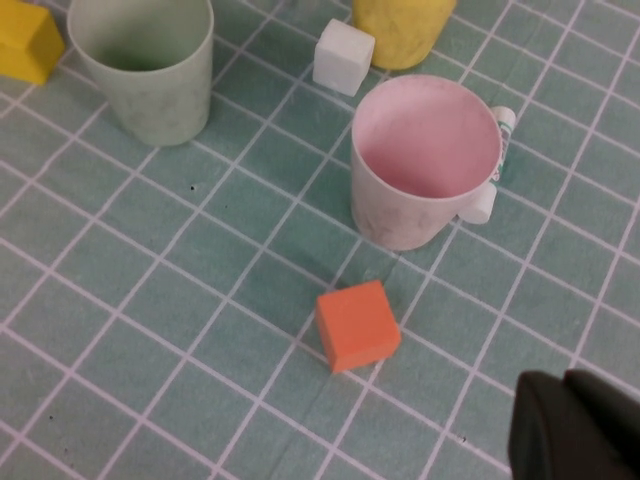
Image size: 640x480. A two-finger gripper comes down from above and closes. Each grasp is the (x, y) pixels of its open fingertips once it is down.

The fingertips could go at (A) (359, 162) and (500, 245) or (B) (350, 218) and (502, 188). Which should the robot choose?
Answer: B

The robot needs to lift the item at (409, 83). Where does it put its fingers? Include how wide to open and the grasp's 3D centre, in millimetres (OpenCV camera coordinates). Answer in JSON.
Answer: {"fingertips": [[341, 133], [488, 196]], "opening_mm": 90, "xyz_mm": [58, -48, 343]}

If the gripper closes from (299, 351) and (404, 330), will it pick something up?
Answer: Yes

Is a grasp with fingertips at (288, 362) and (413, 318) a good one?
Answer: Yes

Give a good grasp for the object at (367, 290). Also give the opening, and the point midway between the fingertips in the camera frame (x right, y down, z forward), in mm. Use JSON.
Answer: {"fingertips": [[302, 348], [397, 320]], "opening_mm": 60, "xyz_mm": [23, 50, 353]}

